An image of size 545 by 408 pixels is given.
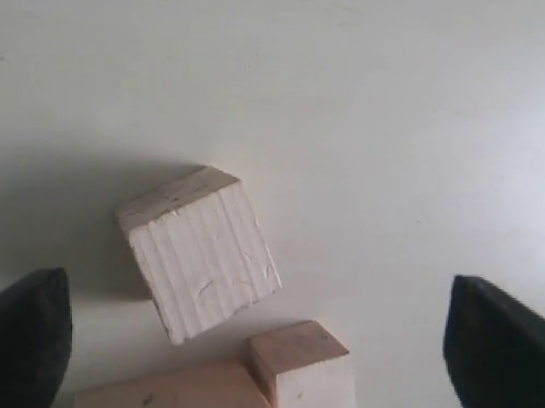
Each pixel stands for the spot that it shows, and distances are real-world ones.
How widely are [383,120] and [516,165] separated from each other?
3.83 inches

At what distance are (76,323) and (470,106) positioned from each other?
23.7 cm

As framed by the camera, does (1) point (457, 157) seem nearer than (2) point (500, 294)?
No

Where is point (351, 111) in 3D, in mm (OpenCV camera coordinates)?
(41, -48, 280)

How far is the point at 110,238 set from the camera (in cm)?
24.5

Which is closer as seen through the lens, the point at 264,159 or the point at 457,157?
the point at 264,159

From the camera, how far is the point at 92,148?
0.770 ft

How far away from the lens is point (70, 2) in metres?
0.221

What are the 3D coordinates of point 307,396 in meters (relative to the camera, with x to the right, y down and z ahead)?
(0.016, 0.087, 0.253)

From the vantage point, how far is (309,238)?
28.4 cm

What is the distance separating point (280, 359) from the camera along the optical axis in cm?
25.9

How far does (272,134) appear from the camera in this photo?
0.265 metres

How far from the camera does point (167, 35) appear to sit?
0.238 m

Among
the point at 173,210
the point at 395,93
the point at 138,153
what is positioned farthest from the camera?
the point at 395,93

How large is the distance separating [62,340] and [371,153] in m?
0.207

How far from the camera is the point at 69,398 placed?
252 mm

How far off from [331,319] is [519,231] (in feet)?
0.439

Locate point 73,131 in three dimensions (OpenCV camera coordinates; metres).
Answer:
(-0.086, -0.032, 0.231)

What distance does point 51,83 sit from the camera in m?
0.224

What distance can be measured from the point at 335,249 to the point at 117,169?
0.122 metres

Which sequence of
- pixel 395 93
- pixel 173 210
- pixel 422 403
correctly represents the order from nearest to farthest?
pixel 173 210 < pixel 395 93 < pixel 422 403

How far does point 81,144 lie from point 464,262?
0.227 metres
